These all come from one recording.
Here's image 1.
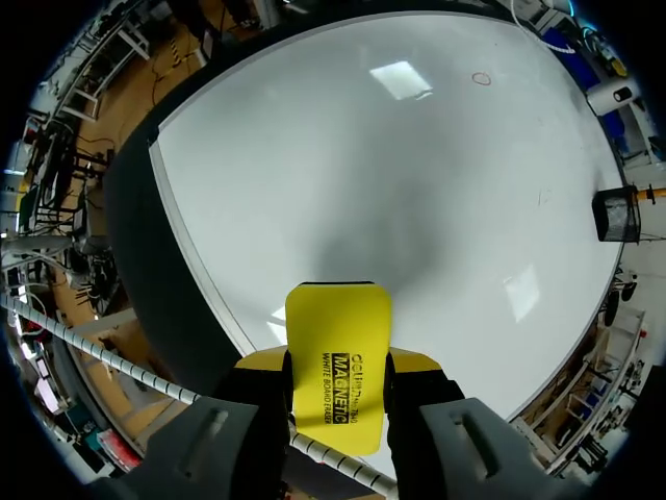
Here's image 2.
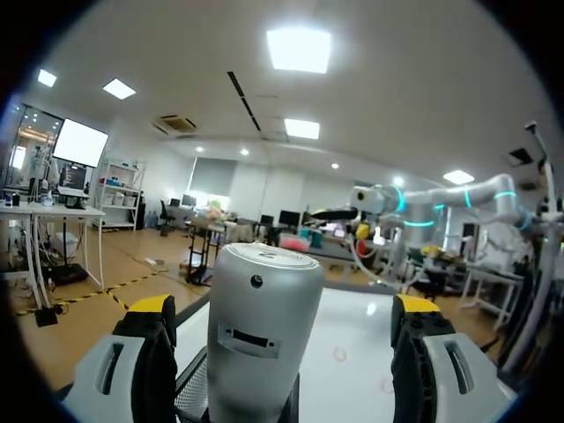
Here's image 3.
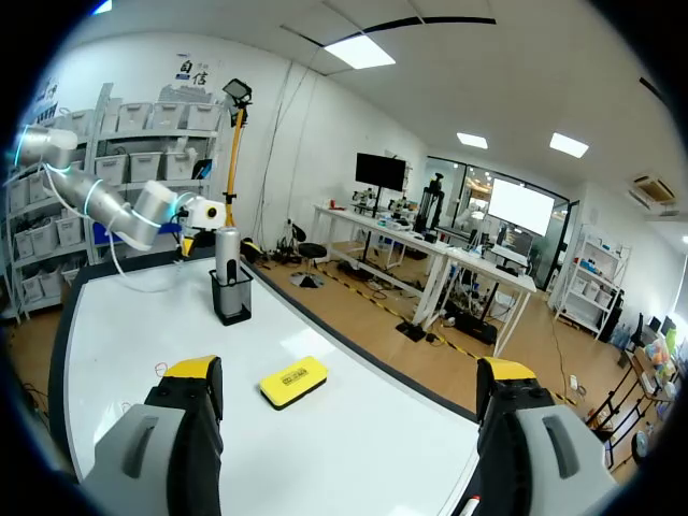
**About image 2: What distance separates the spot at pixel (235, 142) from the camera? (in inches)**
156.4 inches.

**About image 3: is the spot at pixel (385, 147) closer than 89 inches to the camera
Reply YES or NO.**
NO.

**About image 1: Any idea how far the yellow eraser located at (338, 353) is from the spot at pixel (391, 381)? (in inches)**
1.0 inches.

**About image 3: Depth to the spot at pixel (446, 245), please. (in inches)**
74.8 inches.

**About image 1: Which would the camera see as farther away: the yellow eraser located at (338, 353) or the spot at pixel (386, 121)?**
The spot at pixel (386, 121).

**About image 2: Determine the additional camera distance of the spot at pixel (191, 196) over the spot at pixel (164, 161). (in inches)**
33.8 inches.

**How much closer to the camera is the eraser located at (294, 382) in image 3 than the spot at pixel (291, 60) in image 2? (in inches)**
44.4 inches.

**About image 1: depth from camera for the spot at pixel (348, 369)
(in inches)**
3.5 inches.

